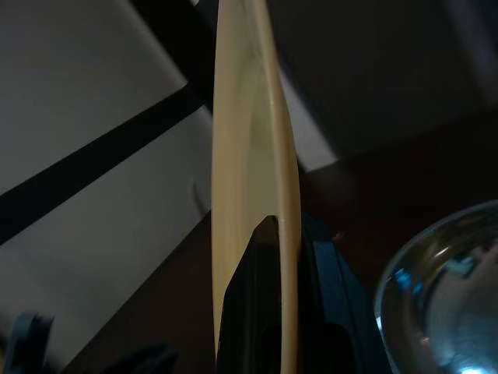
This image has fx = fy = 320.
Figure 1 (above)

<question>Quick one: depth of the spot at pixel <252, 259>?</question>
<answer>2.9 in</answer>
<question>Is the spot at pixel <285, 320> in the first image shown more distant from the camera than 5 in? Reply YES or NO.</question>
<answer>NO</answer>
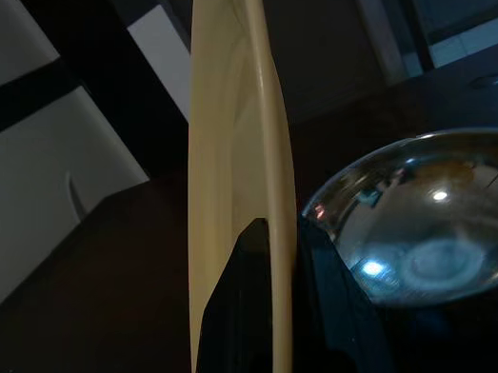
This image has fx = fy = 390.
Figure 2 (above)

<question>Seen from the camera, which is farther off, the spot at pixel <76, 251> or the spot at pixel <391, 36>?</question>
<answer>the spot at pixel <391, 36></answer>
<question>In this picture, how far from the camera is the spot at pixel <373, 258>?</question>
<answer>10.7 in</answer>
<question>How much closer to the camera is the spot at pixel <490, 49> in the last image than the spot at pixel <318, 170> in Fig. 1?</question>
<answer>9.5 in</answer>
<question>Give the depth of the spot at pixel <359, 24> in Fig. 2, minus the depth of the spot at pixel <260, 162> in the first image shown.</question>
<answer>32.1 in</answer>
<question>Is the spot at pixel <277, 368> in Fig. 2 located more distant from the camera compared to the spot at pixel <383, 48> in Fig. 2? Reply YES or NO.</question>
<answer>NO</answer>
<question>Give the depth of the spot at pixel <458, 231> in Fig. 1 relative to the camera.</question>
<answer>9.3 in</answer>
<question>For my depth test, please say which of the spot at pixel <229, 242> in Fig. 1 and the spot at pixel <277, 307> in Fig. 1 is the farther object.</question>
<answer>the spot at pixel <229, 242> in Fig. 1</answer>
